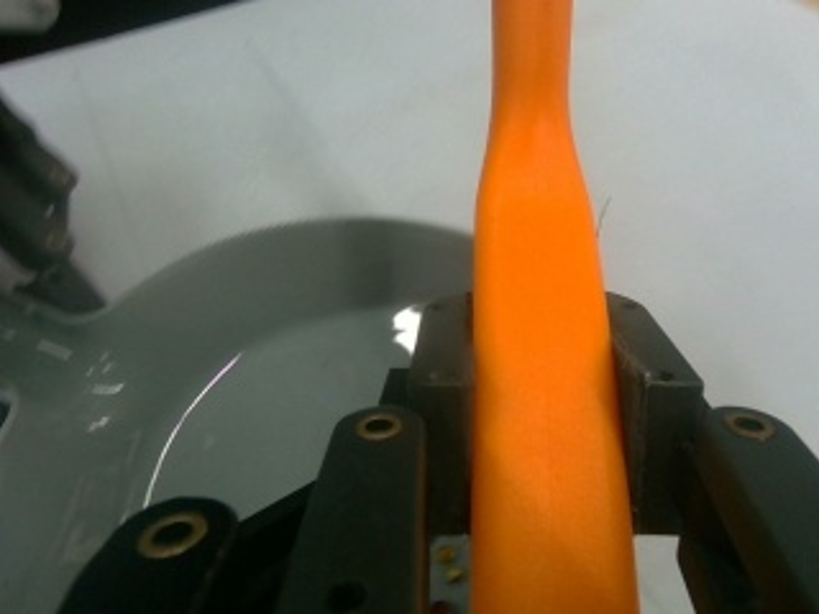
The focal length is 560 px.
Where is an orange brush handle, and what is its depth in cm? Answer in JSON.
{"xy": [551, 530], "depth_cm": 7.2}
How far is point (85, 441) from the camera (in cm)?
16.4
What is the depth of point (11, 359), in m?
0.157
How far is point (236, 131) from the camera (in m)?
0.275
